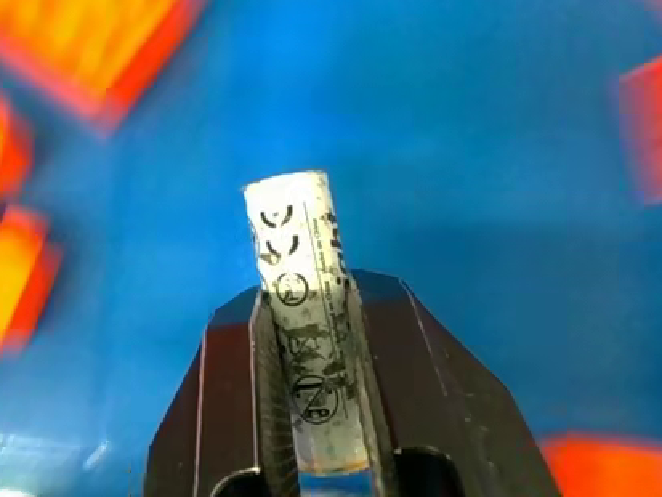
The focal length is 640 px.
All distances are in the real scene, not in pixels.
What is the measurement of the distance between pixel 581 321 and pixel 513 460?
0.092 metres

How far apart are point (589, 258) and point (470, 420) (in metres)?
0.095

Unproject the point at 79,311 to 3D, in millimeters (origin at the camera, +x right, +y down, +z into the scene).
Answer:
(-52, 13, 126)

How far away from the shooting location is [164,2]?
12.5 cm

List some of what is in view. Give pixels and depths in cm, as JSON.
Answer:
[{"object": "silver-grey battery", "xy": [300, 316], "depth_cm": 10.1}]

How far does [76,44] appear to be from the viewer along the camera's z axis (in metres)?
0.121

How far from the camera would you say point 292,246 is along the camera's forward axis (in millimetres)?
100

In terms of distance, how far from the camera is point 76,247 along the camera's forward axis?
127 mm

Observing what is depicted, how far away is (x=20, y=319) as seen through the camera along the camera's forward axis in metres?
0.120

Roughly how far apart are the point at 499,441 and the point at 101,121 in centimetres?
10.3

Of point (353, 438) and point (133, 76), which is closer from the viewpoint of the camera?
point (353, 438)

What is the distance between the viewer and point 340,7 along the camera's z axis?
0.147 meters

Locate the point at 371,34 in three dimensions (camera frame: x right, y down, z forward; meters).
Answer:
(0.009, -0.049, 0.148)

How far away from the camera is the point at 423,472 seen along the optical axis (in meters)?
0.064

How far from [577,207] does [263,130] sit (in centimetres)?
7.4

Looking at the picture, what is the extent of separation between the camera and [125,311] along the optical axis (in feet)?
0.419

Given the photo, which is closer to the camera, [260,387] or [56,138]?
[260,387]

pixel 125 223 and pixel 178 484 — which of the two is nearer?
pixel 178 484
